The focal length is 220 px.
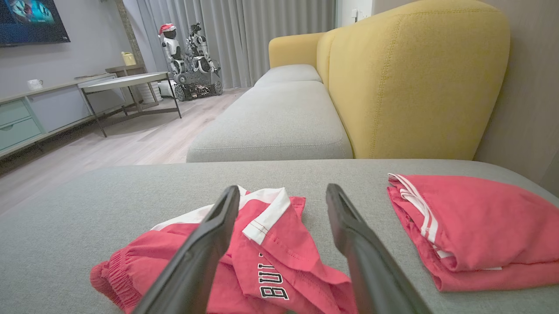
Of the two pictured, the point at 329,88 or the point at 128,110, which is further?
the point at 128,110

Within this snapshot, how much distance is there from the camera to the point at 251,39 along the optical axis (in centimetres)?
339.9

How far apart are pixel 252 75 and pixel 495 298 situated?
398.1cm

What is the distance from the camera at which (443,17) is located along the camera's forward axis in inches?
17.20

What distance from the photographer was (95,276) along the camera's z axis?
0.698ft

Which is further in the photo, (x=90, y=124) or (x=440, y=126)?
(x=90, y=124)

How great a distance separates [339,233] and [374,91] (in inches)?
22.16

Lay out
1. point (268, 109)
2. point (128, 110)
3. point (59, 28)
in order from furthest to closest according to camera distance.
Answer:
point (128, 110) > point (59, 28) > point (268, 109)

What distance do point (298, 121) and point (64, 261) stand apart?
68.3cm

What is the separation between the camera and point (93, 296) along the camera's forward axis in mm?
247

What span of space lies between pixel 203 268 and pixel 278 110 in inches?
33.74

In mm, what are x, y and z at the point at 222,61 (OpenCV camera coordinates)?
(-969, -1905, 3590)

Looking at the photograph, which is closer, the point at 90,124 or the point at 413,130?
the point at 413,130

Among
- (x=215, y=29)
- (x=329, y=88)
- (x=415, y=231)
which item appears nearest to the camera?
(x=415, y=231)

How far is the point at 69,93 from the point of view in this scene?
1.967 m

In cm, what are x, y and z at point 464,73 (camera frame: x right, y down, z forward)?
(41.5, -22.9, 46.7)

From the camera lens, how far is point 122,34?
2.911 metres

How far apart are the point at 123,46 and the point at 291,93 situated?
3185 mm

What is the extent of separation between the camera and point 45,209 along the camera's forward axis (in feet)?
1.371

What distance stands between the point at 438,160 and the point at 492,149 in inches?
7.80

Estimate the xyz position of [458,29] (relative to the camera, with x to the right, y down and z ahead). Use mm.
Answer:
(379, -310, 435)

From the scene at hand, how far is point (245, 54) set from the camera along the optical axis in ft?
11.538

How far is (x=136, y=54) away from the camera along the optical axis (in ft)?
9.647
